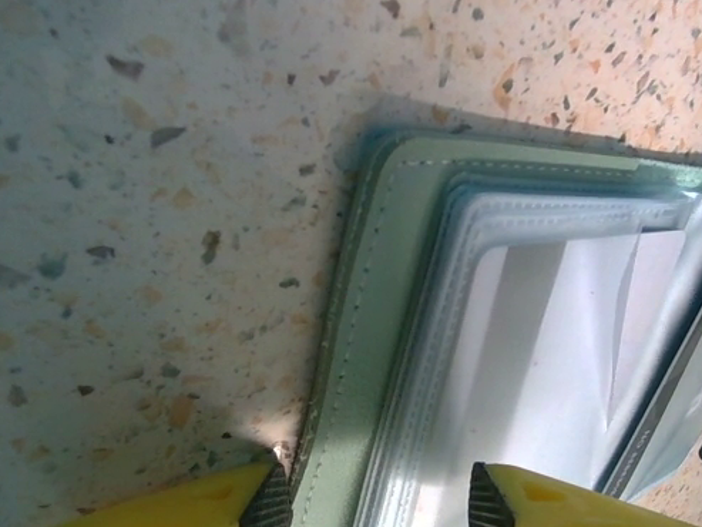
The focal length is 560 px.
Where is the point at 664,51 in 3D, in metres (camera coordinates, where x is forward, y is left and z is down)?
(0.095, -0.054, -0.037)

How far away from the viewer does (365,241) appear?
0.076 meters

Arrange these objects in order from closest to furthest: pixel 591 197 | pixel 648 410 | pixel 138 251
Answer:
pixel 138 251, pixel 591 197, pixel 648 410

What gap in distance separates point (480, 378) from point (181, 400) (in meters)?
0.047

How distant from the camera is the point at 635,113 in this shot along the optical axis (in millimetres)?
98

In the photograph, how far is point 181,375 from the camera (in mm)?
74

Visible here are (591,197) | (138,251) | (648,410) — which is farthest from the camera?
(648,410)

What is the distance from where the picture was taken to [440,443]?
9.2 centimetres

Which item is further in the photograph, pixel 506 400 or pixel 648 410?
pixel 648 410

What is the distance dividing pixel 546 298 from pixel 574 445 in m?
0.046

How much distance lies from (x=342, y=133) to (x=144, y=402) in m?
0.043

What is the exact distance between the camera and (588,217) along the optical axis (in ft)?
0.282

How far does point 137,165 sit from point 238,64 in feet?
0.050

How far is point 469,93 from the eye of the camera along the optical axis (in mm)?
78

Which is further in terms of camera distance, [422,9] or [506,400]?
[506,400]

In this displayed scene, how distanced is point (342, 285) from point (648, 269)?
0.202 ft

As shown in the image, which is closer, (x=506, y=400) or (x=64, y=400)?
(x=64, y=400)

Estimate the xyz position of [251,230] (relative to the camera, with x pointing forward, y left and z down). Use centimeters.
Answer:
(7.0, 1.2, -0.4)

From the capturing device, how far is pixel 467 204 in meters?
0.075

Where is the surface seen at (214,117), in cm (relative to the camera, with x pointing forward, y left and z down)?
(6.2, 1.5, -1.6)

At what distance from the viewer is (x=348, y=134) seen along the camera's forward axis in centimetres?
7.1

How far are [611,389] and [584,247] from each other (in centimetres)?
4.3

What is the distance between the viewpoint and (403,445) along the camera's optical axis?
0.294 ft
